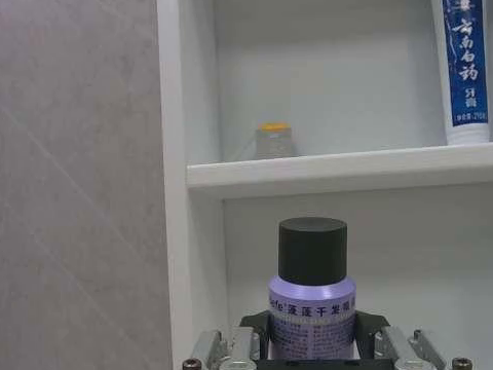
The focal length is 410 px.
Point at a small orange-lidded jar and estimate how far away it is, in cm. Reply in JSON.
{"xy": [274, 141], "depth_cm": 35.4}
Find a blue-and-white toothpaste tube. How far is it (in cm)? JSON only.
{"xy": [463, 62], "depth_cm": 32.5}
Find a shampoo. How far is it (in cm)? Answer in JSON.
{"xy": [311, 293], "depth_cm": 18.1}
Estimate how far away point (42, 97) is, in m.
0.442
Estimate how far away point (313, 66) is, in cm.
38.7
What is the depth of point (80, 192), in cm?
43.5
